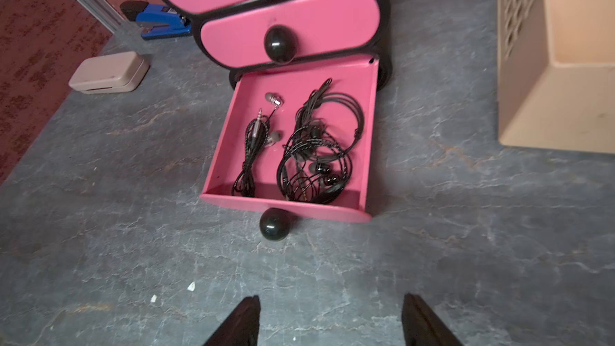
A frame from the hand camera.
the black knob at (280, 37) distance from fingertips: 20.4cm
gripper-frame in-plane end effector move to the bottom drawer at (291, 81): 5.0cm left, 5.5cm up
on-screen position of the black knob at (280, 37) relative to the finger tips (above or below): above
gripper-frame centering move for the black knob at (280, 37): 4.3cm left, 9.9cm up
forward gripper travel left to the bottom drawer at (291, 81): 26.5cm
